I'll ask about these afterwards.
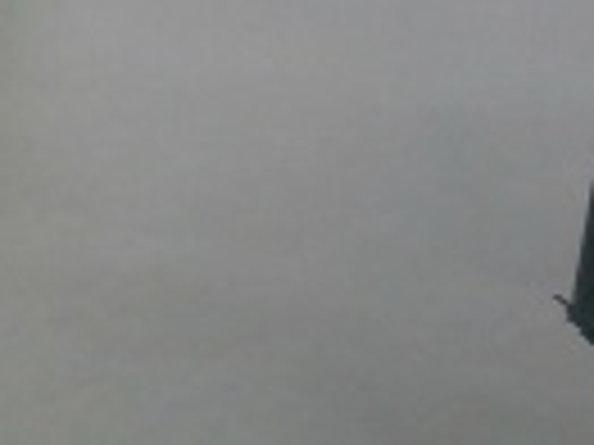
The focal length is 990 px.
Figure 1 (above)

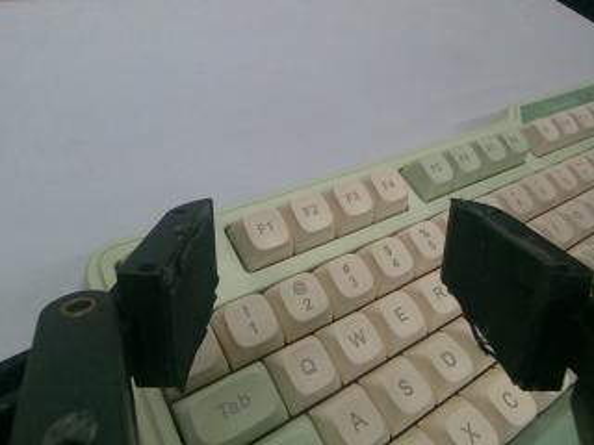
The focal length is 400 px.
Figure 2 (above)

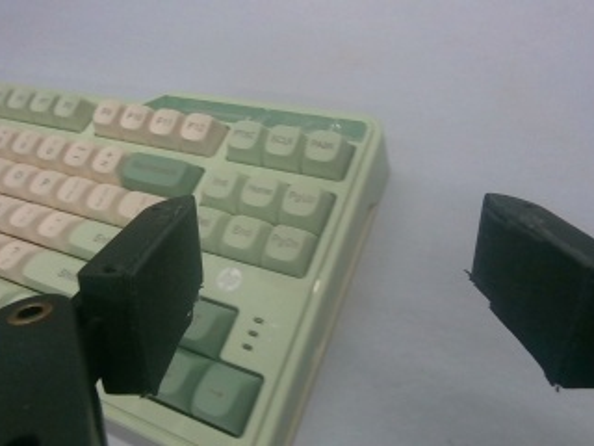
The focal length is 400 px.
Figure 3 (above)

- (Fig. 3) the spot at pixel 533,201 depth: 18cm
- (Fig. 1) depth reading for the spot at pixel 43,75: 16cm
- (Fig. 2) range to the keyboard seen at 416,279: 15cm
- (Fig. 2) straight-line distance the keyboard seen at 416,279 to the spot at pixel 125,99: 18cm
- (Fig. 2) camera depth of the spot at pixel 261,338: 12cm
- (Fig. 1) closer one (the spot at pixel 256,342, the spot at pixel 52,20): The spot at pixel 256,342
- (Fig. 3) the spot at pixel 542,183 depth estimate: 18cm
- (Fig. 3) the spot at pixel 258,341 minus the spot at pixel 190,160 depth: -5cm
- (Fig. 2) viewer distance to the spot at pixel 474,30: 38cm
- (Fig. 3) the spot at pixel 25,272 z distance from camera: 17cm
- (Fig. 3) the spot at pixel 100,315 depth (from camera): 7cm
